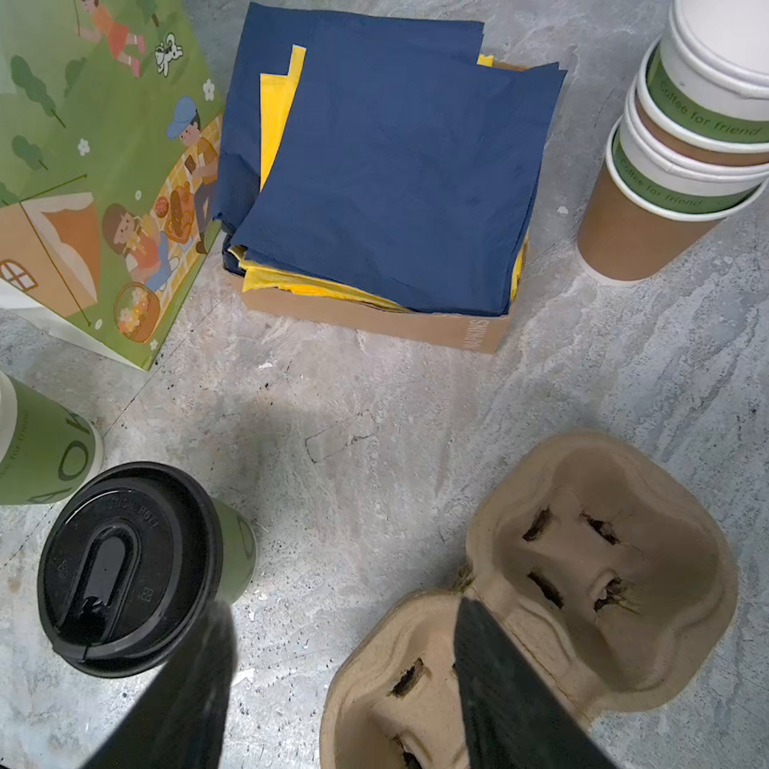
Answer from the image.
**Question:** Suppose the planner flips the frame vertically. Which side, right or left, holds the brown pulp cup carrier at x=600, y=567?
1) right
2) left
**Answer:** 1)

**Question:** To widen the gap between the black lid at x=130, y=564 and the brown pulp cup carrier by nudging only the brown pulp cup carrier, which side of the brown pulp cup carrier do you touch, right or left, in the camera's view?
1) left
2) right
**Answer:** 1)

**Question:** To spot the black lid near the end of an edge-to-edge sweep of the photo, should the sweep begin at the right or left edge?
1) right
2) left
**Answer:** 1)

